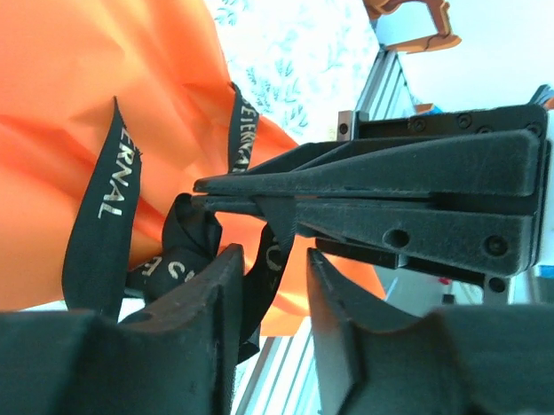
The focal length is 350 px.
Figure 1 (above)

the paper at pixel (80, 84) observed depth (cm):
15.3
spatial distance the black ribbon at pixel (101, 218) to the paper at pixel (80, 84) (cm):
6.1
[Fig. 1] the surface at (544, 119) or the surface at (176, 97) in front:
surface at (544, 119)
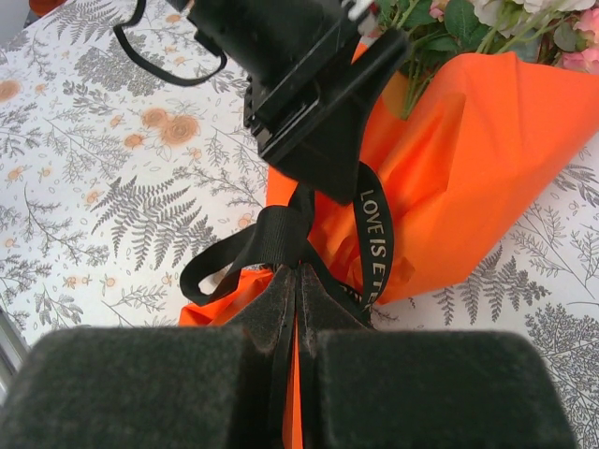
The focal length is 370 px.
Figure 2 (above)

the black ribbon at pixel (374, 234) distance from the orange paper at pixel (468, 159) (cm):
9.1
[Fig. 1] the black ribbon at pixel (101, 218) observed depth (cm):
16.1
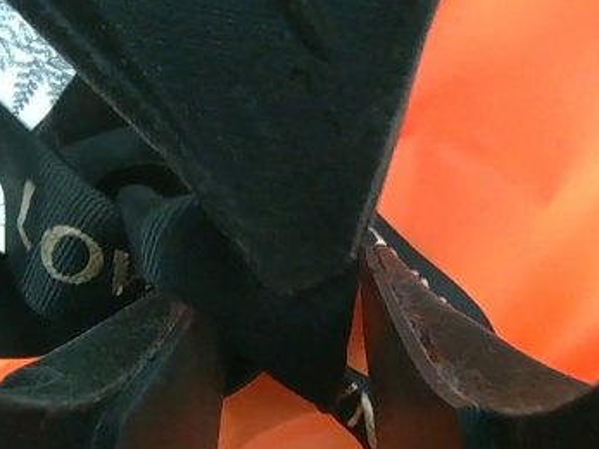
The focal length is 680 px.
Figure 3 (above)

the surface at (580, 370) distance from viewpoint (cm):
19.5
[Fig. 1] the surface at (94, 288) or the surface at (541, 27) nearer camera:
surface at (94, 288)
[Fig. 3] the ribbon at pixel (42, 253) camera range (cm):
12.6
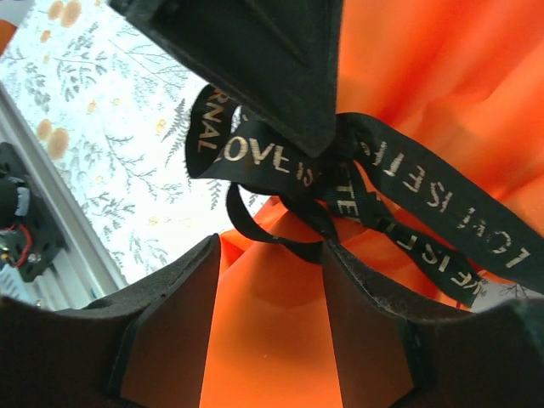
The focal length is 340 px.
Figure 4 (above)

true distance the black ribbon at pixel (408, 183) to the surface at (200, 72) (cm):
9.1
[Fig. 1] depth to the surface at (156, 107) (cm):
17.8
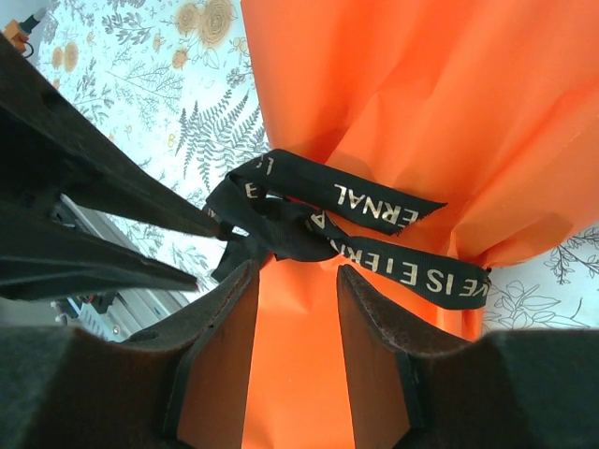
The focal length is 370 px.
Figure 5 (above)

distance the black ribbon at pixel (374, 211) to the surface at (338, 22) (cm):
10.7
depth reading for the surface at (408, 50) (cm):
20.1
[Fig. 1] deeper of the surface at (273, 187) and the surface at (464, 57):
surface at (464, 57)
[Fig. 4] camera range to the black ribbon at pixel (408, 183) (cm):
13.5
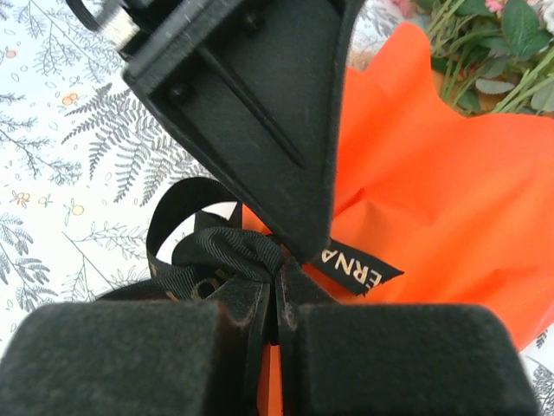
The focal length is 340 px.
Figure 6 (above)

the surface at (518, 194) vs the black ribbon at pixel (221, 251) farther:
surface at (518, 194)
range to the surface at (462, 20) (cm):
31.8
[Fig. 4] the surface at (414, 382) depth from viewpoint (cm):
5.5
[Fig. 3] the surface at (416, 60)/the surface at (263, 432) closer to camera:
surface at (416, 60)
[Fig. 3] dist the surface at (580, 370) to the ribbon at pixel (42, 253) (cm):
14.9
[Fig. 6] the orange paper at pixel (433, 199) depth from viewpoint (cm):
21.0
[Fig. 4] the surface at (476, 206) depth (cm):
13.4
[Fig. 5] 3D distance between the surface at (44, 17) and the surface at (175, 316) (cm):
65.4
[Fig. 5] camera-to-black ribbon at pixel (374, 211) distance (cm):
18.7
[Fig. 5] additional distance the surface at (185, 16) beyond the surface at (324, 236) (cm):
17.1
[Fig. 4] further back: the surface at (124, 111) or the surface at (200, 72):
surface at (124, 111)
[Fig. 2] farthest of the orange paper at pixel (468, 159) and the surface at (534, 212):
surface at (534, 212)
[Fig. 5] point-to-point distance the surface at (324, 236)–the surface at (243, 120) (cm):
17.5
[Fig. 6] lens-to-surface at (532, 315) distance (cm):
18.3
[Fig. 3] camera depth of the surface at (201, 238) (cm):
10.9
